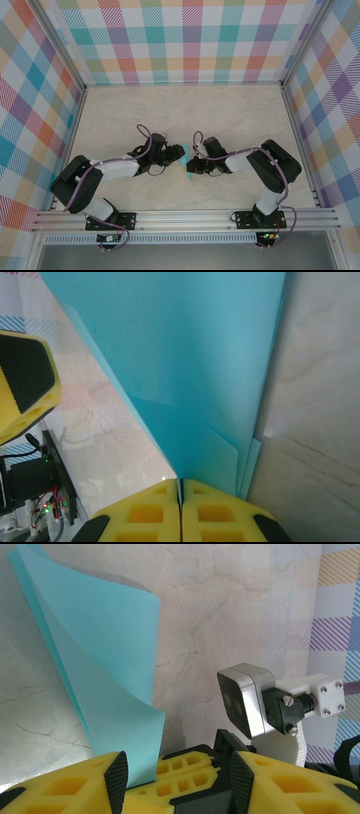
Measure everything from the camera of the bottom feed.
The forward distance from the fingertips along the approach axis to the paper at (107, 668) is 5.0 cm.
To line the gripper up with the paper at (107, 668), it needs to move 4.1 cm to the left.
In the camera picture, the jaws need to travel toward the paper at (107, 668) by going up.
